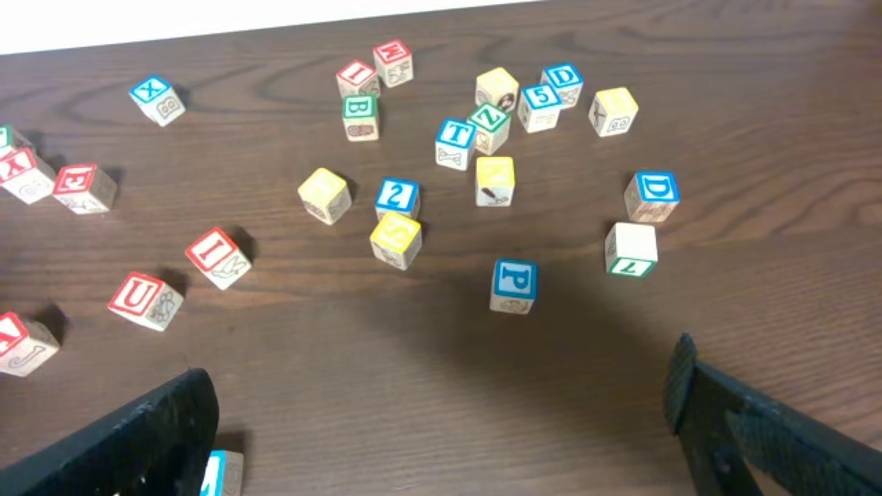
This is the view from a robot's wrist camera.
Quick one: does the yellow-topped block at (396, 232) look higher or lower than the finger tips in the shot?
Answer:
higher
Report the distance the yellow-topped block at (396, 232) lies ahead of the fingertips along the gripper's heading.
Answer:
24.2 centimeters
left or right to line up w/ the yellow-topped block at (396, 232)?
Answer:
left
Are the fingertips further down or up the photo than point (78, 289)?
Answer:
down
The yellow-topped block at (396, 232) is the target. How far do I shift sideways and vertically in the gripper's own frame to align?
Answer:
left by 3.2 centimeters; down by 6.1 centimeters
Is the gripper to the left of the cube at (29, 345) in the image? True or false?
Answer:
false
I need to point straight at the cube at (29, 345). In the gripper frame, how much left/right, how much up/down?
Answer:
left by 28.3 centimeters; down by 11.9 centimeters
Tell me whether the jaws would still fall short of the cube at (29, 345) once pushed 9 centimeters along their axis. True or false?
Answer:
true
